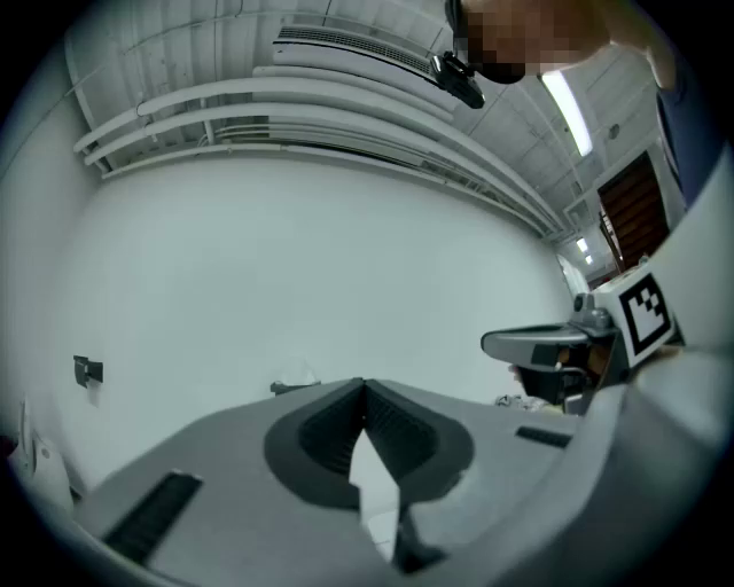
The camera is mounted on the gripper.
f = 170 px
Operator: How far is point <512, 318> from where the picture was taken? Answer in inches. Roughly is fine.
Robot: 45 in.
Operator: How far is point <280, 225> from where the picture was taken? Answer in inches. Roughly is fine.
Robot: 31 in.
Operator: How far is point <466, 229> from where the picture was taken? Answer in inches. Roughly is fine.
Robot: 52 in.
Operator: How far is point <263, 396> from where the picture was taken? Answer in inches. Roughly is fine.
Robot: 21 in.
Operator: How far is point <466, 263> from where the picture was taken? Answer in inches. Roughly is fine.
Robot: 45 in.
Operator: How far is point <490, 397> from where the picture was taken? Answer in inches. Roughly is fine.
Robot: 33 in.
